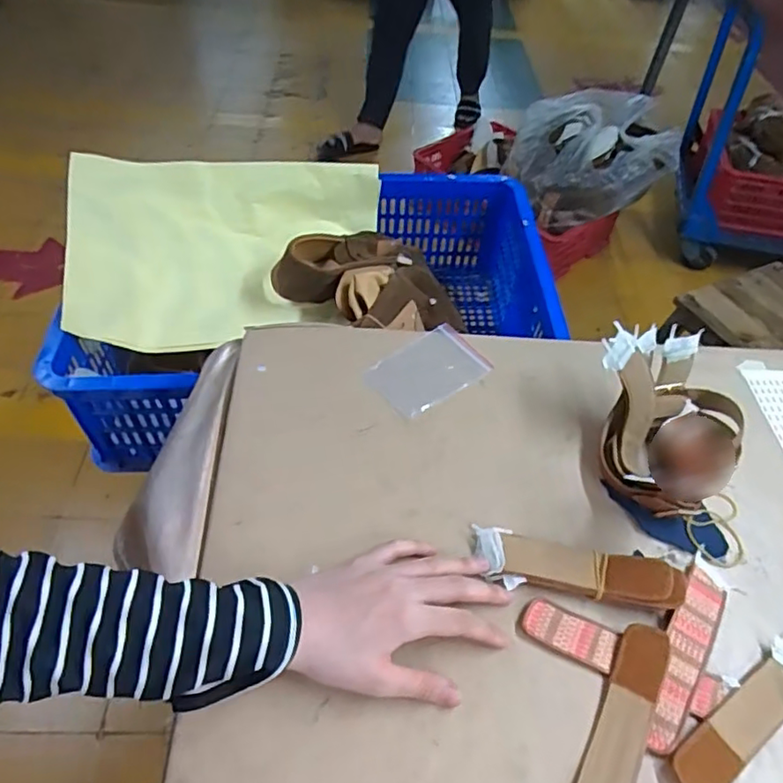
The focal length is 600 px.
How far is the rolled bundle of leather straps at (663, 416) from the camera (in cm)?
49.6
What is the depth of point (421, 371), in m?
0.577
